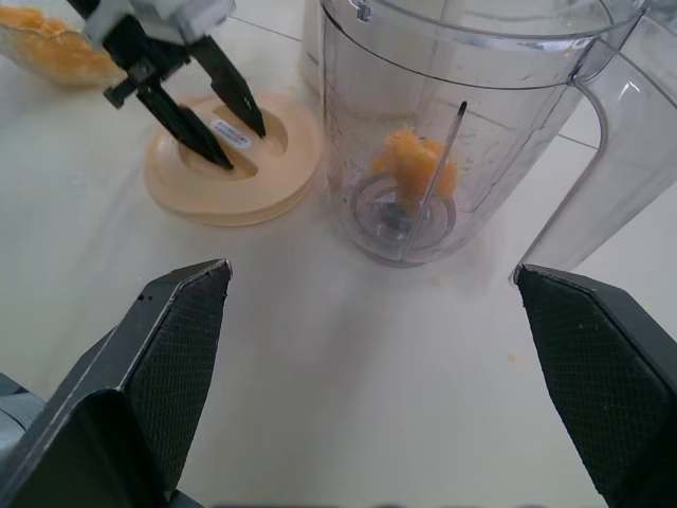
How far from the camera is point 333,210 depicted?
0.296 meters

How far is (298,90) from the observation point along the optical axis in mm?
376

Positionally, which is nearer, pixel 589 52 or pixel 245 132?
pixel 589 52

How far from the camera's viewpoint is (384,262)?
27.9cm

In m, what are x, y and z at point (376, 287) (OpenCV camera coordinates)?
(0.027, 0.022, 0.270)

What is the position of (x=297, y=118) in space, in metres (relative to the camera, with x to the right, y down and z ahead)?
(-0.028, -0.108, 0.333)

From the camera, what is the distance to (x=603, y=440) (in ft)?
0.223

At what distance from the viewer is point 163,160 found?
29.9 centimetres

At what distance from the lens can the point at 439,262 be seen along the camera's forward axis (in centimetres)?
28.0

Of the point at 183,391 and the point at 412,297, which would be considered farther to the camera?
the point at 412,297

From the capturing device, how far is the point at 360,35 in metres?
0.144

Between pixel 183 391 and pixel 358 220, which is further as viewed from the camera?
pixel 358 220

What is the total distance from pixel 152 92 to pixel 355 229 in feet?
0.503

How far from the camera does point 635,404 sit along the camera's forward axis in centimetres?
6.1

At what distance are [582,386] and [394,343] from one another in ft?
0.587

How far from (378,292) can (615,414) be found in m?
0.203

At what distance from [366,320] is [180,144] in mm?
186

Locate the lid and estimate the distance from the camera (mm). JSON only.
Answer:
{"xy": [235, 160], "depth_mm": 303}
